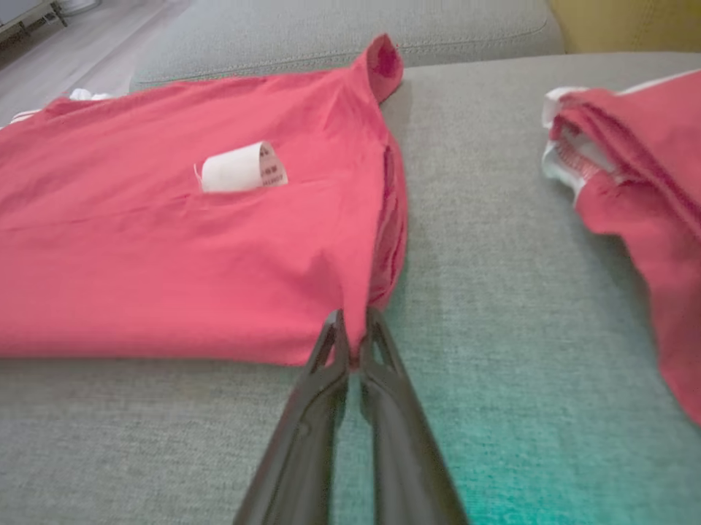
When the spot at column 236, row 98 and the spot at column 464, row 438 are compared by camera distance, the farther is the spot at column 236, row 98.
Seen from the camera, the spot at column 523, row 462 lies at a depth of 8.9 cm.
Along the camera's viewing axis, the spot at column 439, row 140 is 18.6 cm out.
